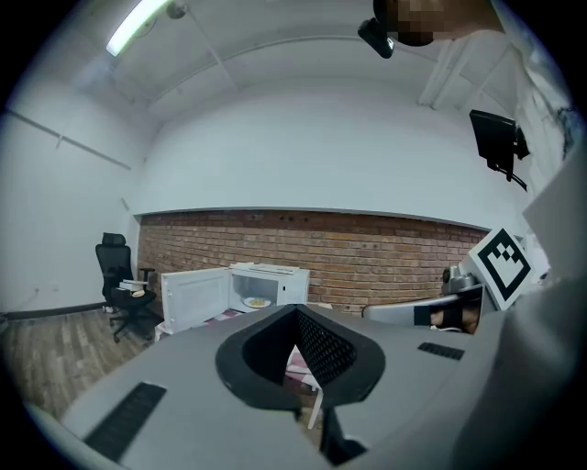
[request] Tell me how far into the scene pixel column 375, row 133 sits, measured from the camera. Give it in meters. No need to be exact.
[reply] 0.87 m
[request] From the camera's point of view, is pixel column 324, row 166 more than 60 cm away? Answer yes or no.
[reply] Yes
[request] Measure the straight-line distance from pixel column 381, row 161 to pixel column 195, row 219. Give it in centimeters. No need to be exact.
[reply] 174 cm
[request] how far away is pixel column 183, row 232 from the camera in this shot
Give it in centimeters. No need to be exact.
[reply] 127 cm
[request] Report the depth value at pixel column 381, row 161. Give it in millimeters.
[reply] 844 mm
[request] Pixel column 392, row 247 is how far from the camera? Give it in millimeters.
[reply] 911 mm
